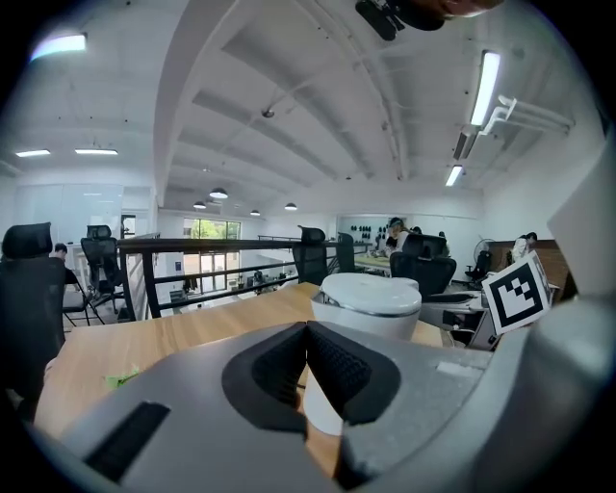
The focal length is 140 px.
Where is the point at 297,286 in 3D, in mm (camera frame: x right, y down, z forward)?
(-55, 252, 917)

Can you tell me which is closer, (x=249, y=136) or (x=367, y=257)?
(x=367, y=257)

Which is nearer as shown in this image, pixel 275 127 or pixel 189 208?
pixel 275 127

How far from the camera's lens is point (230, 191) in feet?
19.154

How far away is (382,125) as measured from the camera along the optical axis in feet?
7.251

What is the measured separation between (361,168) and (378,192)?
49.00 inches

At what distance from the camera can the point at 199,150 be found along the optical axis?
3.272 metres

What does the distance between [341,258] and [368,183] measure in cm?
478.7

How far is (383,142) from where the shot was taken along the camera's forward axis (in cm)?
296.4

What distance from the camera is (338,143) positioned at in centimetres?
314.4

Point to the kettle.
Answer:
(371, 303)

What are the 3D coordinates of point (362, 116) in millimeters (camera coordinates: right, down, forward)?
(1137, -2675, 2260)

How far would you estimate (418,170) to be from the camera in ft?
12.214

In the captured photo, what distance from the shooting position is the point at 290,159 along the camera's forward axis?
4433 mm

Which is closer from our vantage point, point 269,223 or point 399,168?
point 399,168

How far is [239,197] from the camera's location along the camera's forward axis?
6.155 m

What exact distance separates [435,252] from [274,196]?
681.7 centimetres

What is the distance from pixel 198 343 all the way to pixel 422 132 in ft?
14.045
